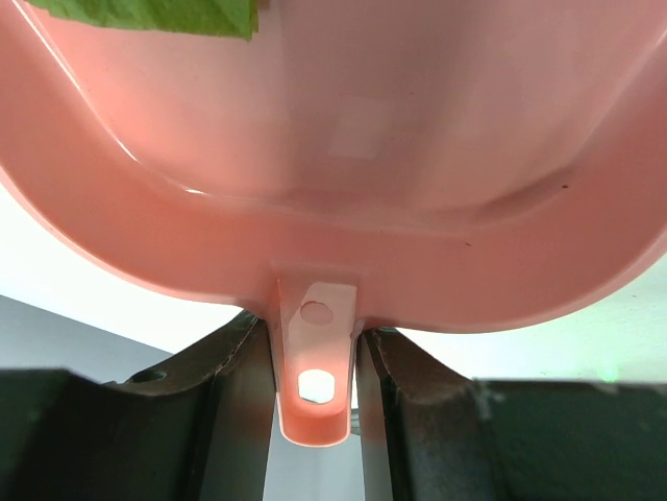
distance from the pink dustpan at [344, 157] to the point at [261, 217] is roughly 1.3 inches
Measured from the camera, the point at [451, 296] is 4.2 inches away.
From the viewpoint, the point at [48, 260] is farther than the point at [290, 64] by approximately 4.9 inches.
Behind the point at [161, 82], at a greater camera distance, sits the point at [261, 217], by 1.1 inches.
